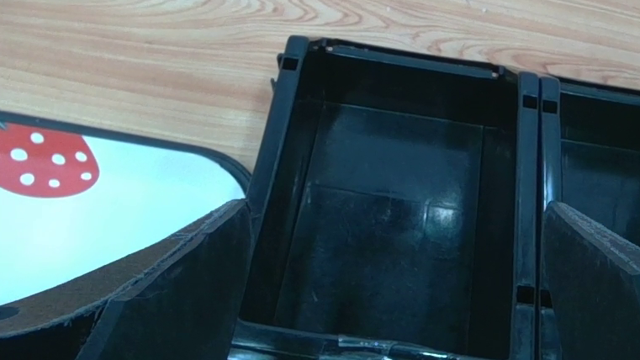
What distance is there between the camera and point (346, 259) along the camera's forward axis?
29.7cm

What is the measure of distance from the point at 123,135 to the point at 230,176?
0.208 feet

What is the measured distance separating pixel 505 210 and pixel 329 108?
13.4cm

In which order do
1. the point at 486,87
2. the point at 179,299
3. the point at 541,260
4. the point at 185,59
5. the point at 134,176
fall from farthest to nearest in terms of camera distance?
the point at 185,59 → the point at 134,176 → the point at 486,87 → the point at 541,260 → the point at 179,299

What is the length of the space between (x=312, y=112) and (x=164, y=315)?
8.06 inches

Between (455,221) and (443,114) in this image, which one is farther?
(443,114)

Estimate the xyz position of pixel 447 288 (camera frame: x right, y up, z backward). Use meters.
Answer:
(0.068, -0.058, -0.288)

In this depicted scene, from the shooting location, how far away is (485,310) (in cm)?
23.3

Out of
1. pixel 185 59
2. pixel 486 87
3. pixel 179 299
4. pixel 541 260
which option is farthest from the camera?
pixel 185 59

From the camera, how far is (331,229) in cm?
30.3

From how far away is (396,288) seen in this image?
0.949 feet

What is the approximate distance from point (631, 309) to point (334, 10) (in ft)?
1.01

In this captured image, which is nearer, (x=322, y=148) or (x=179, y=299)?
(x=179, y=299)

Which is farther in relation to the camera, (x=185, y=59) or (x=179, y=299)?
(x=185, y=59)

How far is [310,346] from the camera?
202 mm

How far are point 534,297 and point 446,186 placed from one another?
4.50 inches

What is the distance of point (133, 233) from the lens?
307mm

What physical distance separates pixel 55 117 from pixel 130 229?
0.09m

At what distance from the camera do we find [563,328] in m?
0.13

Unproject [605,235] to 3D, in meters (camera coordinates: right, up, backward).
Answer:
(0.060, -0.012, -0.108)

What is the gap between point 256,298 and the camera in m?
0.22

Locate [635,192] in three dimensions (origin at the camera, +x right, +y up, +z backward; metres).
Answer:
(0.186, -0.008, -0.301)

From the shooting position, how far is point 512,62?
0.34m
